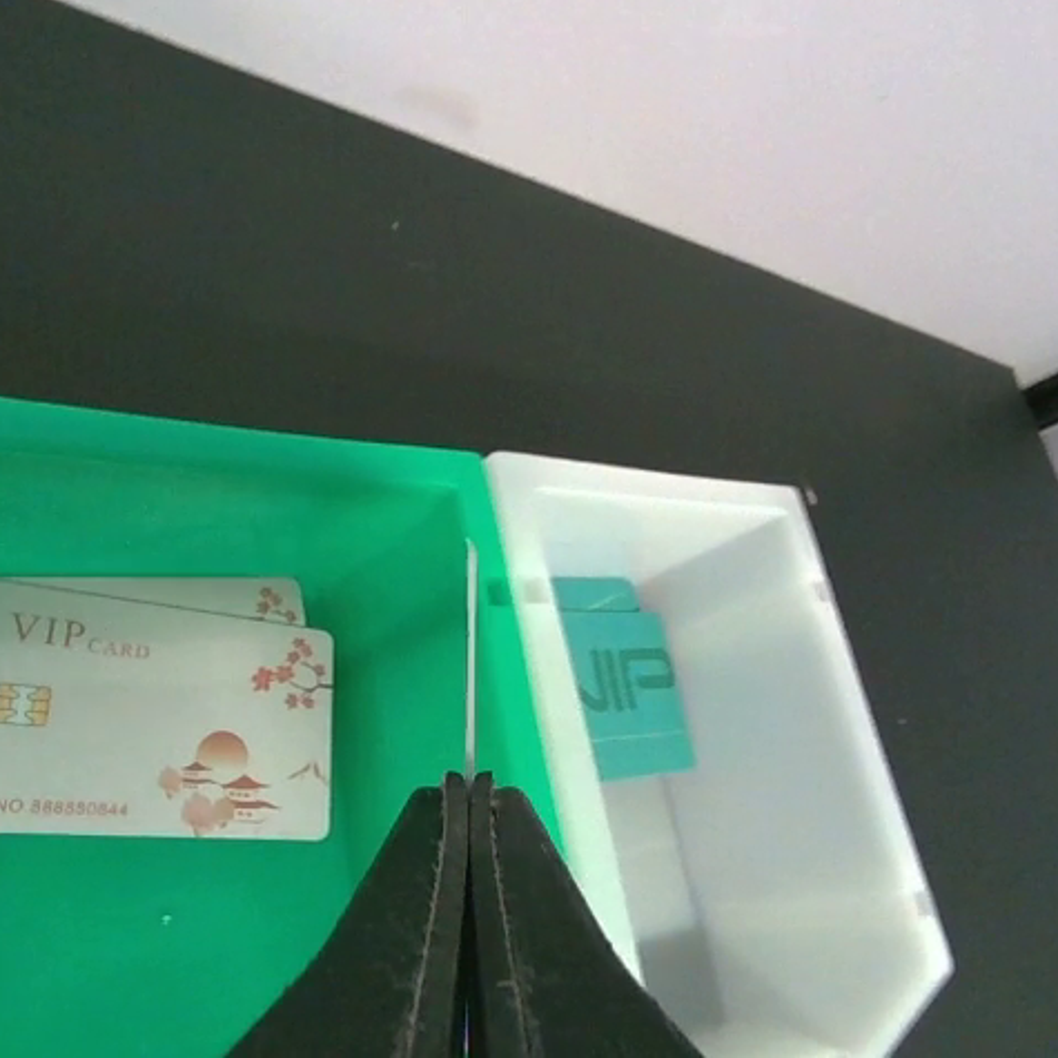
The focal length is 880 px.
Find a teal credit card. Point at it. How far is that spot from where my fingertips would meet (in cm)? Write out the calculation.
Where the fingertips would meet: pixel (469, 833), depth ≈ 9.6 cm
Teal credit card: pixel (622, 662), depth ≈ 28.5 cm
Forward = object depth - fingertip depth = 28.5 - 9.6 = 18.9 cm
Right of the fingertips ≈ 5.1 cm
Down from the fingertips ≈ 1.0 cm
Total distance = sqrt(forward^2 + right^2 + down^2) = sqrt(18.9^2 + 5.1^2 + 1.0^2) = 19.6 cm
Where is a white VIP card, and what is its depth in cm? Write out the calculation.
Position in the image: (112, 713)
Edges: (140, 833), (146, 604)
Size in the image = sqrt((146 - 140)^2 + (833 - 604)^2) = 229 px
Actual size ≈ 5.3 cm
Depth = focal length * actual size / size in the image = 880 * 5.3 / 229 = 20.4 cm
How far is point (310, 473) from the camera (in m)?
0.181
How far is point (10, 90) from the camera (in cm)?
27.0
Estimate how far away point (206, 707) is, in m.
0.212
